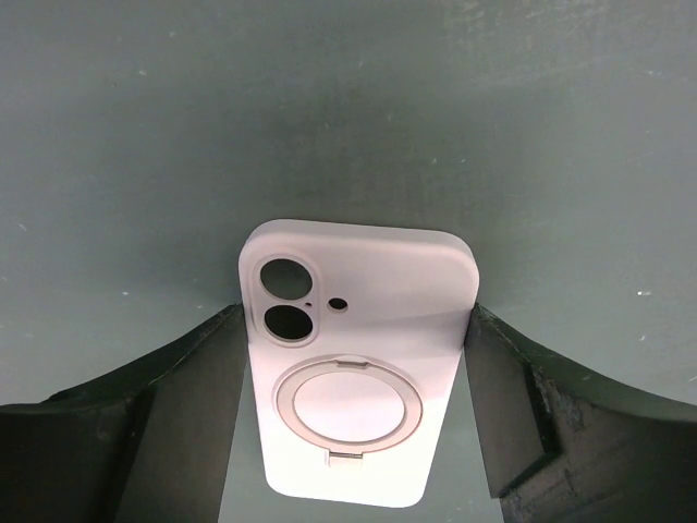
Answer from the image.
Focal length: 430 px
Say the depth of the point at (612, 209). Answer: 12.4 centimetres
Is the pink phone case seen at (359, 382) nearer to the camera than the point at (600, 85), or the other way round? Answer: the point at (600, 85)
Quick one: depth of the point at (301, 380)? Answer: 15.4 centimetres
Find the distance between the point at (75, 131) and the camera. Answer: 12.2 centimetres
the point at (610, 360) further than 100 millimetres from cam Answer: yes
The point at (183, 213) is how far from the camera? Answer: 13.4 centimetres
